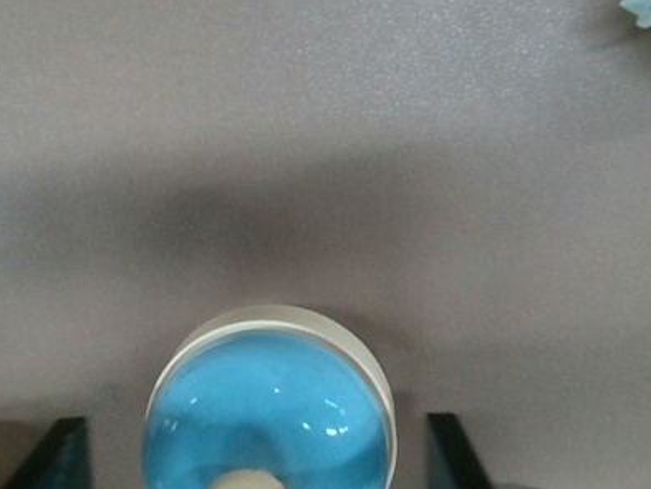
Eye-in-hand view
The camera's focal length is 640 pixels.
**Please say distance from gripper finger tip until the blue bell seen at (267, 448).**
Looks like 3.3 cm.

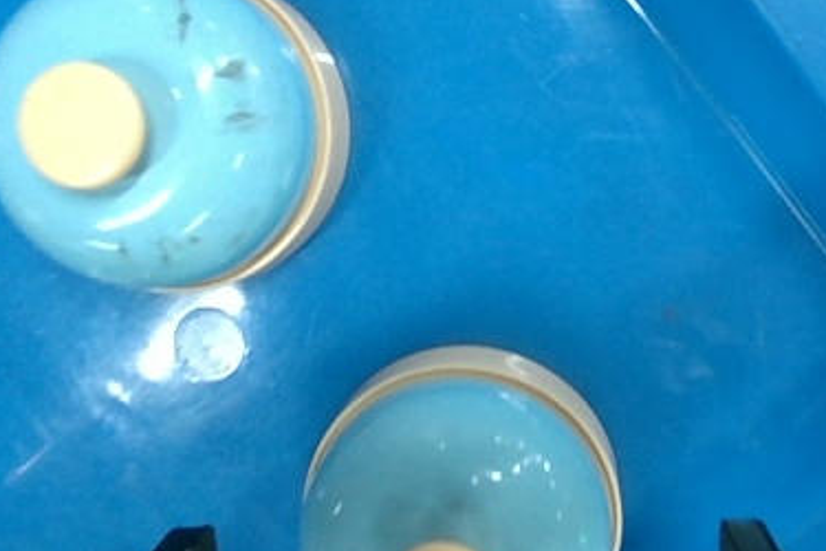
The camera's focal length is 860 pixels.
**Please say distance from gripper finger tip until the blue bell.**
Looks like 2.3 cm.

